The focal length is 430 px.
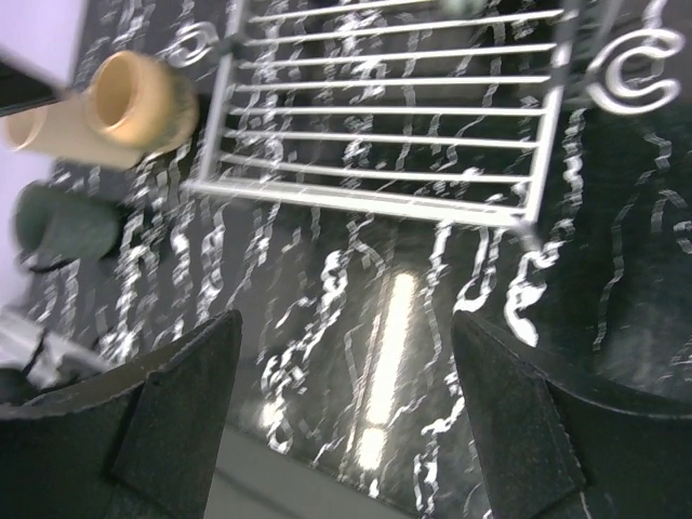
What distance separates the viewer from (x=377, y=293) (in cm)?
38.3

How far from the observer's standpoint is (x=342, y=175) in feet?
1.347

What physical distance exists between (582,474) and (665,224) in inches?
11.51

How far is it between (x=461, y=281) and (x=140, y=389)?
0.300m

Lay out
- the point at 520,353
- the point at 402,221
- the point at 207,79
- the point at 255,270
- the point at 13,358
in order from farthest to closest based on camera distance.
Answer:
the point at 13,358
the point at 207,79
the point at 255,270
the point at 402,221
the point at 520,353

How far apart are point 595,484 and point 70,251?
1.967 ft

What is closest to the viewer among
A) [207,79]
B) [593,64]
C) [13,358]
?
[593,64]

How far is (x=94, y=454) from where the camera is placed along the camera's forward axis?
6.5 centimetres

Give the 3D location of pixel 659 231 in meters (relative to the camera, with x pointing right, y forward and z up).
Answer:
(0.213, 0.289, 0.022)

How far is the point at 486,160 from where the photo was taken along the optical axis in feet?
1.143

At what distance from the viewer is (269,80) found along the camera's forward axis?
465 millimetres

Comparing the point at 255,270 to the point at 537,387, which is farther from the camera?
the point at 255,270

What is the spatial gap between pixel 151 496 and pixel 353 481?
334mm

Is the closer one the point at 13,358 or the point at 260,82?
the point at 260,82

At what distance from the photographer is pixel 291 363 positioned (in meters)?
0.420

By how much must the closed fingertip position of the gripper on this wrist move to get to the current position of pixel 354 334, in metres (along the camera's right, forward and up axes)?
(0.005, 0.241, -0.045)

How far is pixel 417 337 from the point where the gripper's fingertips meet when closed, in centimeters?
22.6

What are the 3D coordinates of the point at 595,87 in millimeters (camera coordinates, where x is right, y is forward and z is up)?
(148, 253, 107)

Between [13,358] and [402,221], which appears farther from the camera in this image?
[13,358]

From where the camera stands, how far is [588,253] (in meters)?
0.308

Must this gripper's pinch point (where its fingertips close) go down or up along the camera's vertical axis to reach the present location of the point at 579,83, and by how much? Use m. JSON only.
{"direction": "up", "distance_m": 0.131}

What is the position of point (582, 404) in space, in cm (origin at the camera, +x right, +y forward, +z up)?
(3.7, 6.7, -2.2)

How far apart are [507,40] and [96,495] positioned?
39.7 centimetres

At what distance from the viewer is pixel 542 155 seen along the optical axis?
0.264 m

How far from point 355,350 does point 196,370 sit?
29.1 centimetres

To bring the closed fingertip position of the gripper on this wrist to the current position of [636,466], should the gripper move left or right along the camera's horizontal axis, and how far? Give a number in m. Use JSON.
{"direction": "right", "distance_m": 0.040}

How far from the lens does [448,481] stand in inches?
13.40
